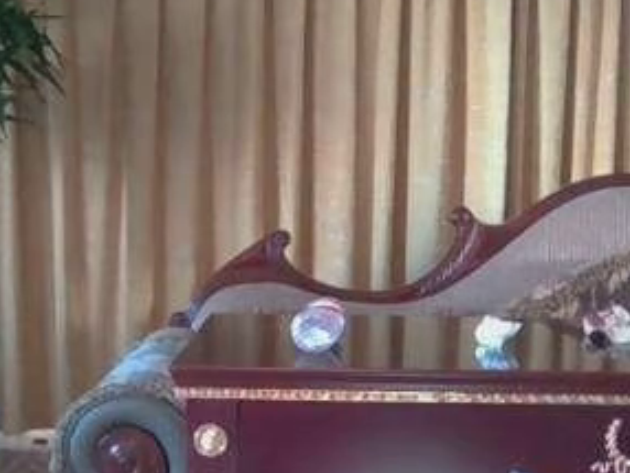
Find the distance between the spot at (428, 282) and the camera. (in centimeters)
Estimated at 273.6 centimeters.
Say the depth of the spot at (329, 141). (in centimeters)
Looks like 325.7 centimeters.
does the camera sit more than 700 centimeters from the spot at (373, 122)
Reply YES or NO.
NO
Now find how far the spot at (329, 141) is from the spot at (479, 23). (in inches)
Around 26.9 inches, point to point.
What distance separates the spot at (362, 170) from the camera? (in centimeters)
Somewhere near 326.6 centimeters.
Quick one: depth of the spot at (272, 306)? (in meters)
Maybe 2.574 meters.
